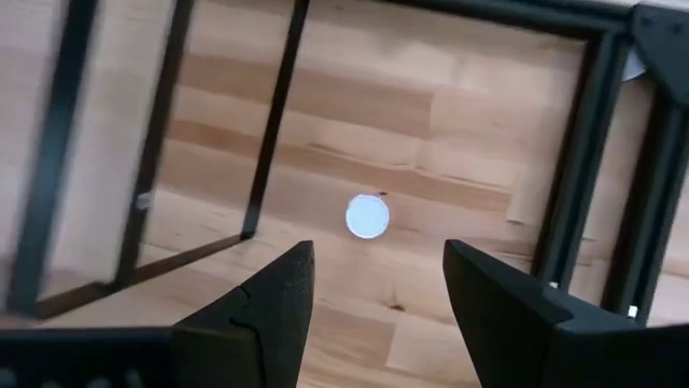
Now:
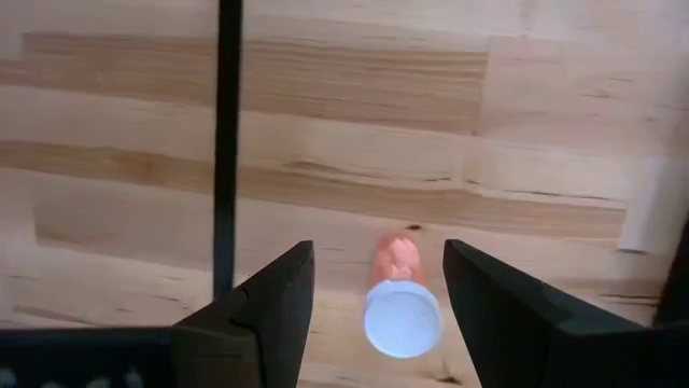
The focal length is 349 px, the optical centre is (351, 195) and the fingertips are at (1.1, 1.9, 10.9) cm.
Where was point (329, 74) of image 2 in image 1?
[341, 94]
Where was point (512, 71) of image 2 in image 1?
[446, 105]
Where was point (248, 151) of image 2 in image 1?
[285, 134]
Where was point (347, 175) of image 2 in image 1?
[344, 155]
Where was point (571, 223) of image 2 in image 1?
[479, 200]
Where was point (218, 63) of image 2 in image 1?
[277, 79]
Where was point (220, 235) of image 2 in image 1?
[256, 187]
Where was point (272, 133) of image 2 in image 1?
[302, 124]
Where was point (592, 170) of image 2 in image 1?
[491, 168]
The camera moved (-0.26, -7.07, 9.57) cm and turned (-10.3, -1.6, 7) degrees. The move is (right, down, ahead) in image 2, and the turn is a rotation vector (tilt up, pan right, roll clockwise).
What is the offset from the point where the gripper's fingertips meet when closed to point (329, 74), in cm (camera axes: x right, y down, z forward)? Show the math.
Match in image 1: (341, 94)
Lens distortion: small
Corrected for the turn = (341, 94) rotated by (10.3, 1.6, -7) degrees = (333, 23)
Disparity in y = 23 - 74 = -51 px
Pixels from centre = 23 - 195 = -172 px
Depth = (focal length × move down - pixels from centre × move ahead) / disparity = (349 × (-7.07) - (-172) × 9.57) / (-51) = (-2467.43 - (-1646.04)) / (-51) = -821.39 / (-51) = 16.1 cm
Right of the camera = (x - centre x) × depth / focal length = (329 - 351) × 16.1 / 349 = -1.0 cm
Down from the camera = (y - centre y) × depth / focal length = (74 - 195) × 16.1 / 349 = -5.6 cm
Offset = (right, down, depth) - fingertips = (-1.0, -5.6, 16.1) - (1.1, 1.9, 10.9) = (-2.1, -7.5, 5.2) cm
If I closed now, would that point be between the fingertips? no
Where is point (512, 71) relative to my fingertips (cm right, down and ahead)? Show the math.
Match in image 1: (446, 105)
Lens distortion: small
Corrected for the turn = (446, 105) rotated by (10.3, 1.6, -7) degrees = (447, 20)
Disparity in x = 447 - 512 = -65 px
Pixels from centre = 447 - 351 = 96 px
Depth = (focal length × move right - pixels from centre × move ahead) / disparity = (349 × (-0.26) - 96 × 9.57) / (-65) = (-90.74 - 918.72) / (-65) = -1009.46 / (-65) = 15.5 cm
Right of the camera = (x - centre x) × depth / focal length = (512 - 351) × 15.5 / 349 = 7.2 cm
Down from the camera = (y - centre y) × depth / focal length = (71 - 195) × 15.5 / 349 = -5.5 cm
Offset = (right, down, depth) - fingertips = (7.2, -5.5, 15.5) - (1.1, 1.9, 10.9) = (6.1, -7.4, 4.6) cm
If I closed now, would that point be between the fingertips? no
